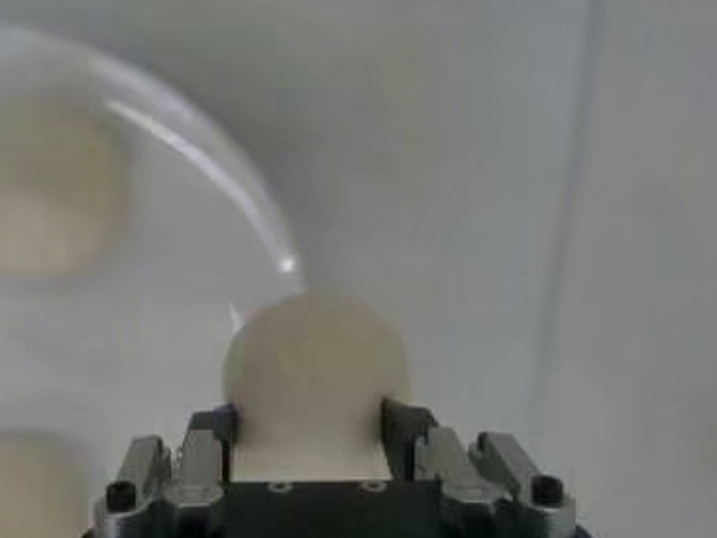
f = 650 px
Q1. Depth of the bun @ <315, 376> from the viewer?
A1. 0.232 metres

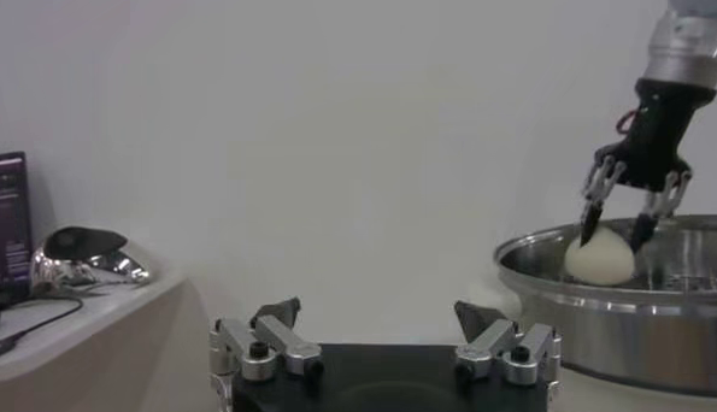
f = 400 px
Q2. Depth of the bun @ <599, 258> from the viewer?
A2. 0.434 metres

